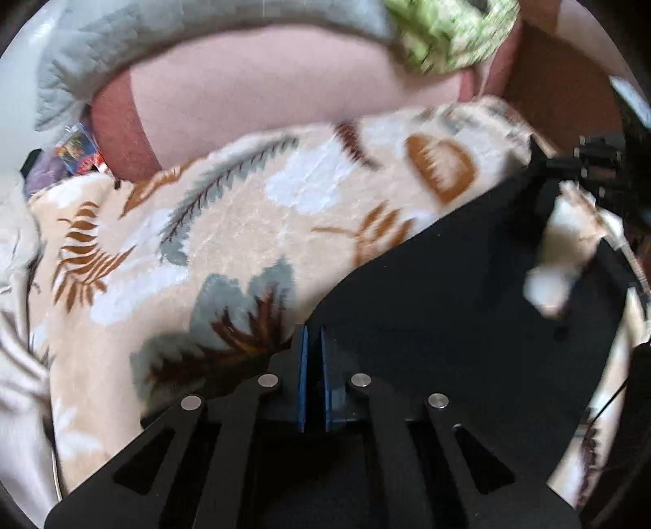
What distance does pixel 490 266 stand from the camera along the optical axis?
158mm

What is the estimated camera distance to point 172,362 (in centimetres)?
14.3

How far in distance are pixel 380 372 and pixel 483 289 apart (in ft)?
0.322

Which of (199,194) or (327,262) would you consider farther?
(199,194)

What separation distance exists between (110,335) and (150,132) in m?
0.277

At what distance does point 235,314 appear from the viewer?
171mm

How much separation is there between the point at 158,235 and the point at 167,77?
23.8 centimetres

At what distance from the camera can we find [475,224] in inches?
7.10

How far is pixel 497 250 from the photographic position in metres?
0.164

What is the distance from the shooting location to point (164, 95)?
0.792ft

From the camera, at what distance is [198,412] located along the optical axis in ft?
0.195

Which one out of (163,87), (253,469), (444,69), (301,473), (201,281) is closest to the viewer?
(253,469)

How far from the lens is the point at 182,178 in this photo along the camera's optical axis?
0.868 ft

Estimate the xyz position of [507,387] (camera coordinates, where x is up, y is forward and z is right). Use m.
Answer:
(-0.081, 0.115, 0.130)

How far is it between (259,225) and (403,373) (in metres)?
0.165

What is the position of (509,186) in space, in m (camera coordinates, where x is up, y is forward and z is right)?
(0.094, 0.217, 0.233)

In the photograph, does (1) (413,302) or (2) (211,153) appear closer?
(1) (413,302)

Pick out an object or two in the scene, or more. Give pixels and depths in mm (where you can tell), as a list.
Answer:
- green patterned cloth (447, 29)
- pink cushion (265, 94): 299 mm
- leaf-print blanket (228, 243): 205 mm
- black pants (467, 318): 141 mm
- grey quilted cover (183, 29)
